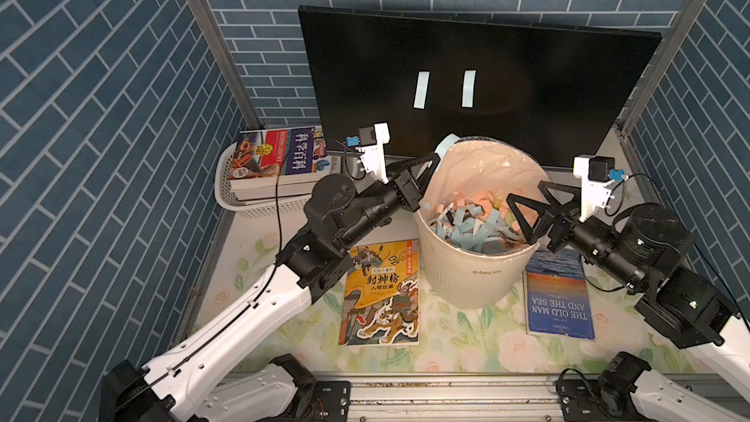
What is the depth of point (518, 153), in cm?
77.5
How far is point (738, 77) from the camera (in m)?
0.83
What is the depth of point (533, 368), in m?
0.79
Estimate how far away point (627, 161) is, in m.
1.18
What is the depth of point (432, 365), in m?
0.80
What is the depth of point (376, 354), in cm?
80.8
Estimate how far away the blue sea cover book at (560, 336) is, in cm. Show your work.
Endpoints: (526, 333), (595, 340)
Real span ≈ 15.1 cm
Span in pixels = √((595 − 526)² + (340 − 333)²) = 69 px
Focal length ≈ 390 px
Depth = focal length × real span / span in pixels = 390 × 15.1 / 69 = 85.3 cm
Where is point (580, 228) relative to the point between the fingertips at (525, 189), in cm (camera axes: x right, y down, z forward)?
5.7, 4.9, -7.9
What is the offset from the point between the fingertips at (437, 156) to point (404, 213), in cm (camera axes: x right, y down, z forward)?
-5.3, 9.0, -3.5
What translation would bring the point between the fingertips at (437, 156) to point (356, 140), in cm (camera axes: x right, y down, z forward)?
-12.2, -2.3, -6.8
